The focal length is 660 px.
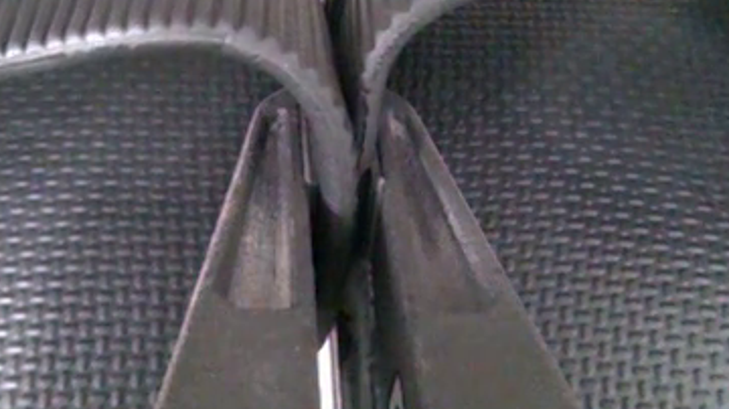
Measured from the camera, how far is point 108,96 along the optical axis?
155mm

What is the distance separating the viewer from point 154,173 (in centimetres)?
15.3

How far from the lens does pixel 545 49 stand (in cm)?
17.4

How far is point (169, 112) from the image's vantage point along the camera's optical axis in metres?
0.158

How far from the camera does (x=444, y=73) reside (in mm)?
170

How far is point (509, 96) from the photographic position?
17.0 cm

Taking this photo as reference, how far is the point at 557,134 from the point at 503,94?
17 millimetres

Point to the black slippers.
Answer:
[7, 63]

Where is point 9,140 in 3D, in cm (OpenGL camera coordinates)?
(-8.4, 1.5, -14.8)

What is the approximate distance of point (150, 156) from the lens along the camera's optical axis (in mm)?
155

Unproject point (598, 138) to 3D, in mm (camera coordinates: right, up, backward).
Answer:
(58, 17, -172)

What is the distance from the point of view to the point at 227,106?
0.508 feet
